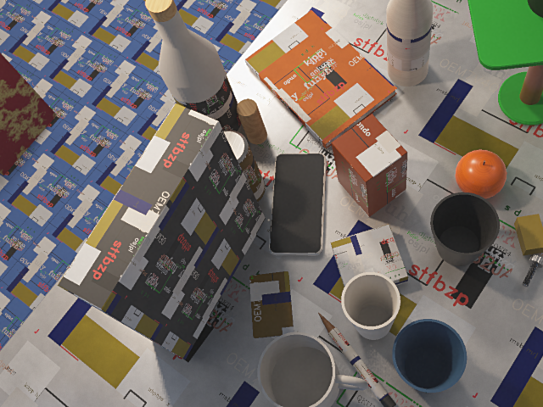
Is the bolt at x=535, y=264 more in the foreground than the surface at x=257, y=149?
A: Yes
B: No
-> A
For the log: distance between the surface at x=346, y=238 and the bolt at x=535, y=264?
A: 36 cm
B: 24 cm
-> B
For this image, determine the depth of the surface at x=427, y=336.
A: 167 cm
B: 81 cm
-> B
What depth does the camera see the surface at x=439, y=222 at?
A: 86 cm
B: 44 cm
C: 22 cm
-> A
